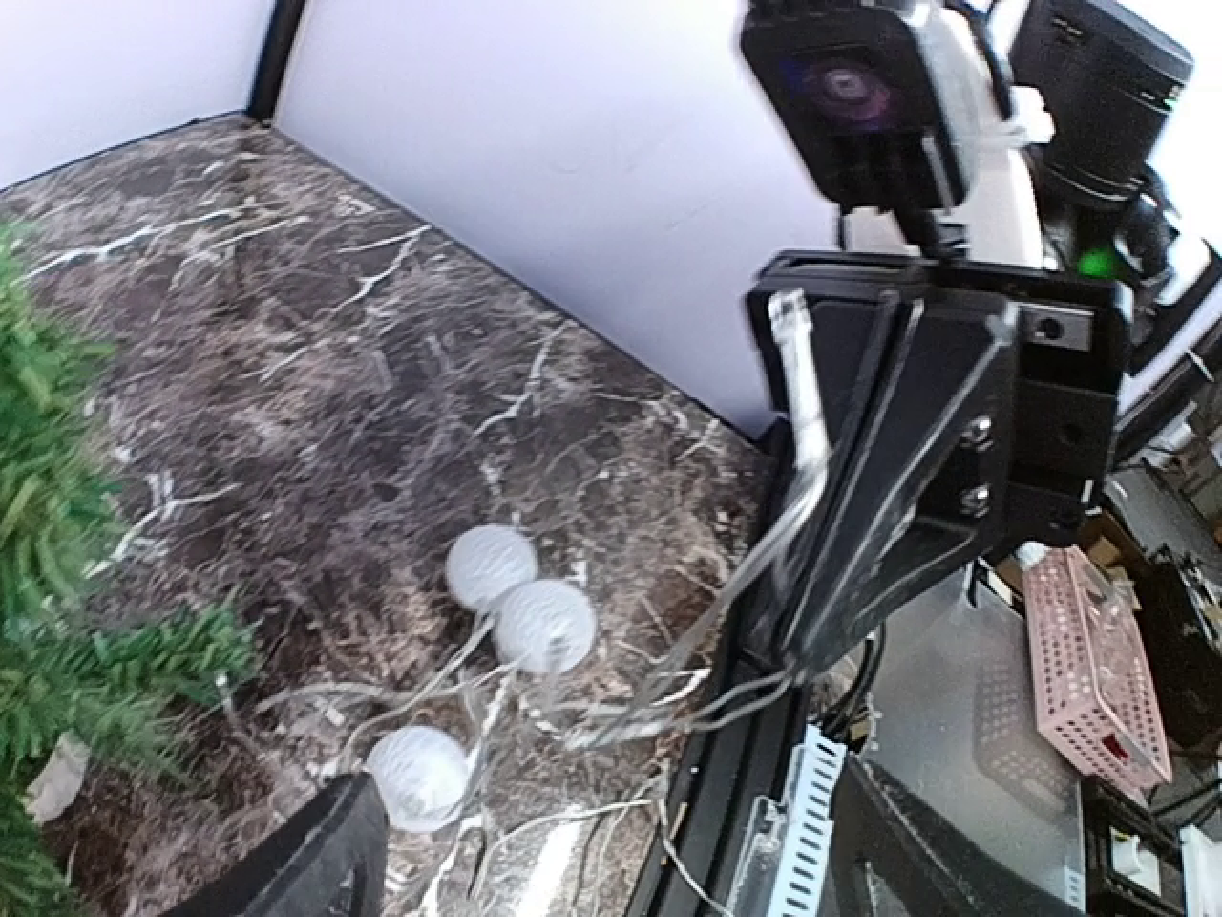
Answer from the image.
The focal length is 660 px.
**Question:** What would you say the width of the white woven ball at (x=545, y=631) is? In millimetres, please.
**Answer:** About 59 millimetres.

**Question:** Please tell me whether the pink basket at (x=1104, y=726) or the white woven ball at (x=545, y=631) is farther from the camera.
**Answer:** The pink basket is deeper.

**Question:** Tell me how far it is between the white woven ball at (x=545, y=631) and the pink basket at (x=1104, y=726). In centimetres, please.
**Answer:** Best guess: 58.6 centimetres.

